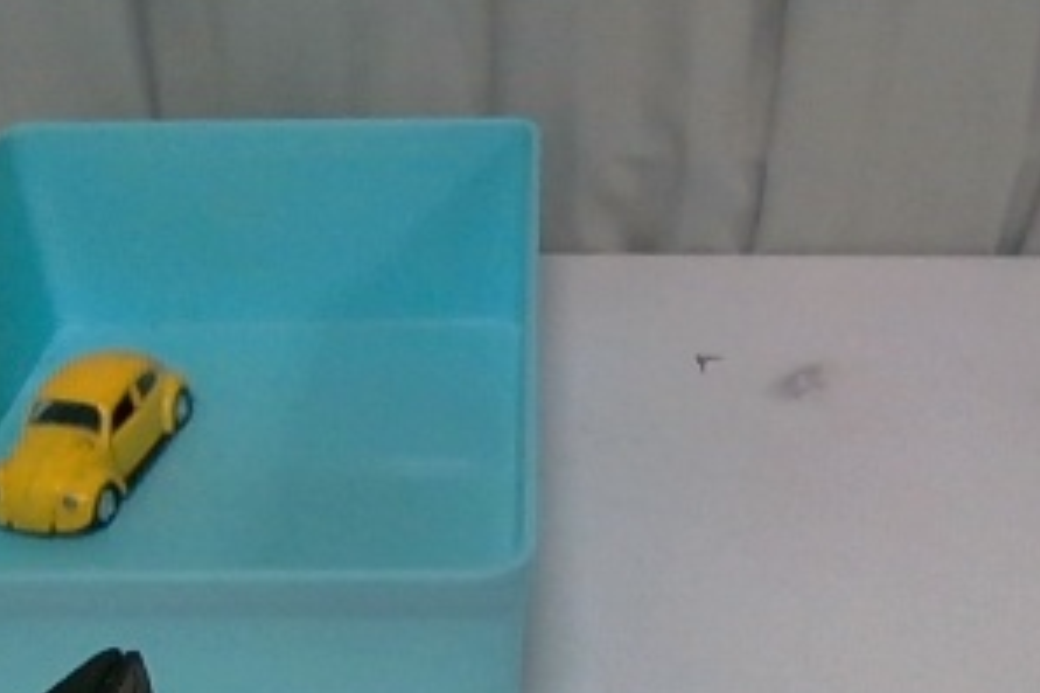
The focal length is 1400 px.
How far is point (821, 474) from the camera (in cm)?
56.7
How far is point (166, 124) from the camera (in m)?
0.589
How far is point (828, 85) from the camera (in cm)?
63.0
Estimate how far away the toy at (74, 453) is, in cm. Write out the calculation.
Actual span ≈ 8.3 cm
Edges: (16, 530), (148, 357)
Apparent span = √((148 - 16)² + (530 - 357)²) = 218 px
Depth = focal length · actual span / apparent span = 1400 · 8.3 / 218 = 53.3 cm
